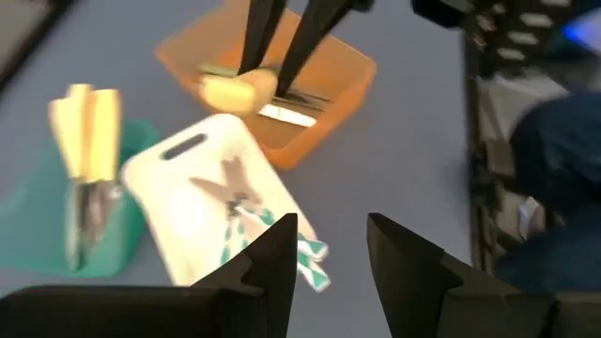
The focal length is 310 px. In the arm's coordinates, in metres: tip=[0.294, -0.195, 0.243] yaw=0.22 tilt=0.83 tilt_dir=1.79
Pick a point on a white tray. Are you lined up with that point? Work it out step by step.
White tray: pixel (185, 177)
Where the gripper would land if lowered vertically: (316, 285)
Offset right in the image ≈ -0.152 m
Offset up in the image ≈ 0.126 m
Image right, in the arm's axes = (cos(yaw), sin(yaw)) = (cos(0.22), sin(0.22)) = (0.976, 0.218)
Image up, in the arm's axes = (-sin(yaw), cos(yaw)) = (-0.218, 0.976)
Move = offset right × image right + offset up × image up = -0.152 × (0.976, 0.218) + 0.126 × (-0.218, 0.976) = (-0.176, 0.090) m
Goal = tip + move = (0.294, -0.195) + (-0.176, 0.090) = (0.118, -0.105) m
Distance to move = √((-0.176)² + 0.090²) = 0.198 m
Lined up (within 0.02 m)? 0.198 ≥ 0.02, so no
